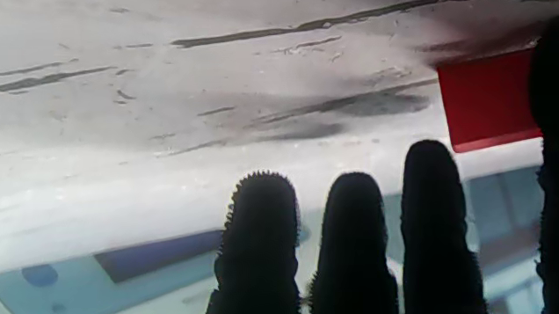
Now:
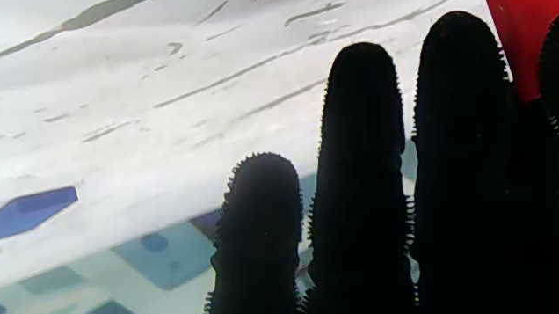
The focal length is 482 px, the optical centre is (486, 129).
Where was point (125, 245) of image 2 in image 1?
[2, 276]
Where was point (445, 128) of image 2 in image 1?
moved
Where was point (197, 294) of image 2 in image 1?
out of view
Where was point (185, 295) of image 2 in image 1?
out of view
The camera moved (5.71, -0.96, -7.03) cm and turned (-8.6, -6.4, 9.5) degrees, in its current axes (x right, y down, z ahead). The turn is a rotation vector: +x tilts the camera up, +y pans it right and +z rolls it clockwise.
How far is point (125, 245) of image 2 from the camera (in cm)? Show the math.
Same point in image 1: (2, 276)
Lens distortion: too large to triangulate
Depth by eye ≈ 56.1 cm
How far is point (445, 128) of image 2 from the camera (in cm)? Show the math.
Same point in image 1: it moved, so can't triangulate
Depth by eye ≈ 9.4 cm
